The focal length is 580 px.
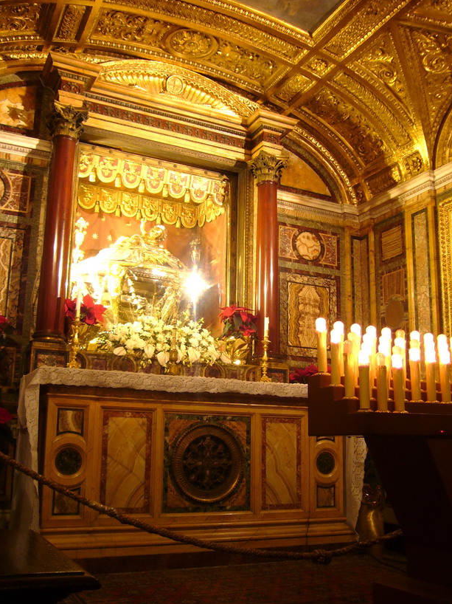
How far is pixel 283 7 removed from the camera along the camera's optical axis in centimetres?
669

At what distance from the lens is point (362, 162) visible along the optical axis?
27.9 ft

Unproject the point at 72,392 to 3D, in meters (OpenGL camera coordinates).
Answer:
(-1.16, -0.69, -4.37)

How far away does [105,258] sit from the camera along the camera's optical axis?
672 centimetres

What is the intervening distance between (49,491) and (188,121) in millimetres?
4868

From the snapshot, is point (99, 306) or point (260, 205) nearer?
point (99, 306)

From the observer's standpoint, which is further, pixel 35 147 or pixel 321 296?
pixel 321 296

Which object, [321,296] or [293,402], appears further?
[321,296]

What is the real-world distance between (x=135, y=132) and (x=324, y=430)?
18.0 feet

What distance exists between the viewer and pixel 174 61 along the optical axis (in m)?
7.39

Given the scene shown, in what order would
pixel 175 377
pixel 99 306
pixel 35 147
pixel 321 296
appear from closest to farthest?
pixel 175 377 < pixel 99 306 < pixel 35 147 < pixel 321 296

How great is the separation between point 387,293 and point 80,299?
4.35 m

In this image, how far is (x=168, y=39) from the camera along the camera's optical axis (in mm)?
7163

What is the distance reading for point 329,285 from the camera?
815 centimetres

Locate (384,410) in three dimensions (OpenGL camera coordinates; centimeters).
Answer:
(62, -43, -227)

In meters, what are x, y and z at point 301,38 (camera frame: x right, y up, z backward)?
(0.89, 3.10, -7.04)

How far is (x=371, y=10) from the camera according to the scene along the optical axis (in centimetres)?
659

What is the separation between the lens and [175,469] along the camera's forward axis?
4546mm

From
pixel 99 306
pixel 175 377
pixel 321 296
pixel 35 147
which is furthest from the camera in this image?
pixel 321 296

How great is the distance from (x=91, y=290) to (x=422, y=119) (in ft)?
15.3

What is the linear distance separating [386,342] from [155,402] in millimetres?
2514

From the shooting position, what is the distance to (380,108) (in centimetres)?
782

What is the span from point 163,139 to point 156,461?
13.6ft
